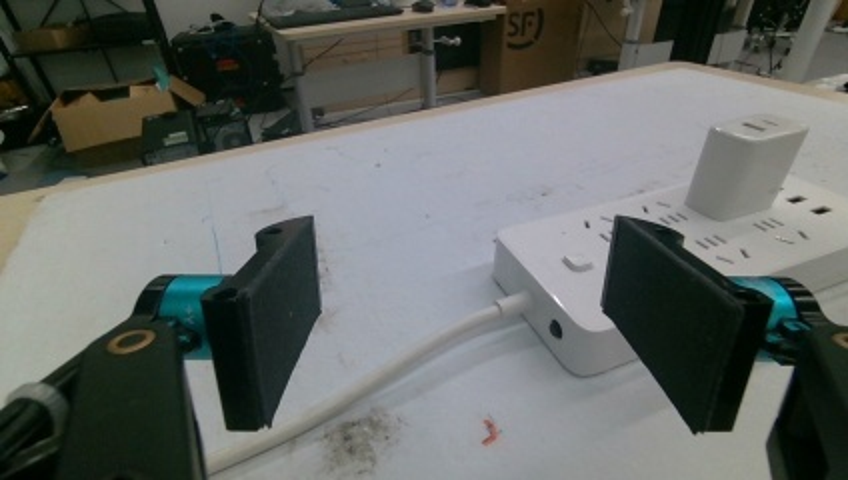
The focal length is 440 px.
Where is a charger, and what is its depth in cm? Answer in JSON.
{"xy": [747, 169], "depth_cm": 22.8}
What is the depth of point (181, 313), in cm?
7.6
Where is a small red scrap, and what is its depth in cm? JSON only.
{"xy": [489, 431], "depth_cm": 17.9}
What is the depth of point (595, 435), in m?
0.176
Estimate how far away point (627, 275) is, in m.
0.107
